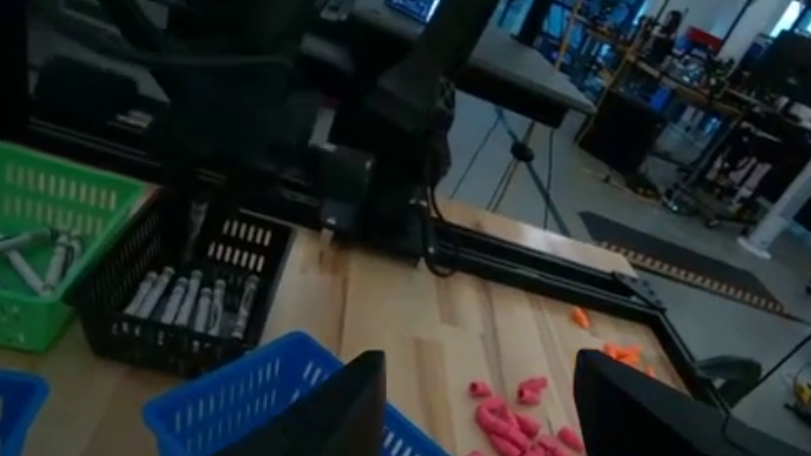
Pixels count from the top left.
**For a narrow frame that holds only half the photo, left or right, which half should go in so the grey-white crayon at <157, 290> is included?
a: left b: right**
a

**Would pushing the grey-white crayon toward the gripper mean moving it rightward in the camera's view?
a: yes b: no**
a

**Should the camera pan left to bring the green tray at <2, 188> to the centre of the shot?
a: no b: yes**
b

